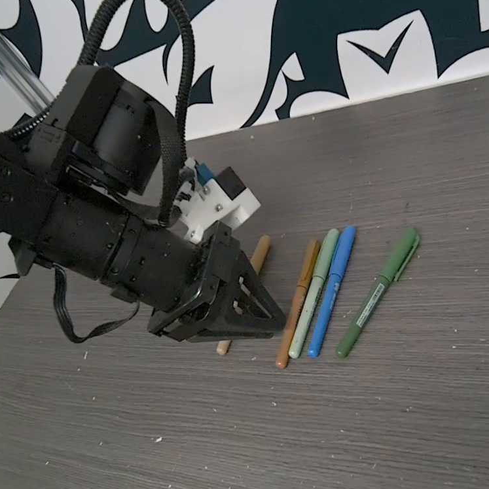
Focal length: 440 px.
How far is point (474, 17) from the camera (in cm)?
50.9
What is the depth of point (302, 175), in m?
0.56
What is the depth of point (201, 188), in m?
0.38
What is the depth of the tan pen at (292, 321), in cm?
44.0
